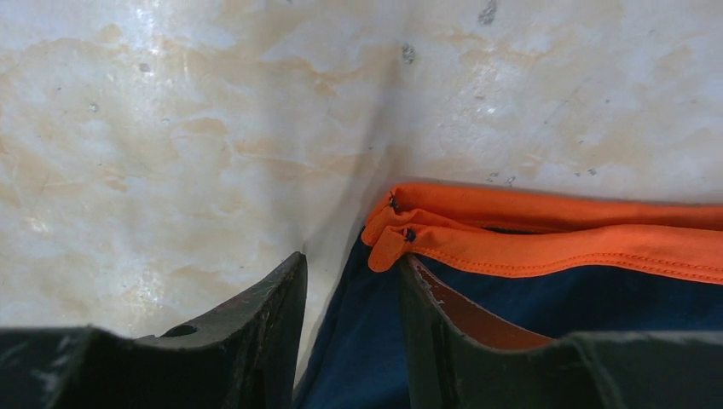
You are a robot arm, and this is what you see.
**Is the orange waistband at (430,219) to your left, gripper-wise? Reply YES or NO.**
NO.

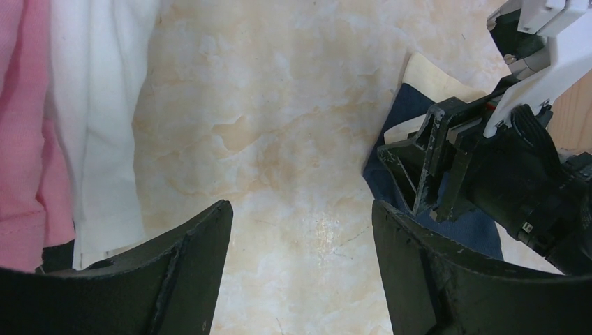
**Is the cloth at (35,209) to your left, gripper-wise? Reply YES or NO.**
YES.

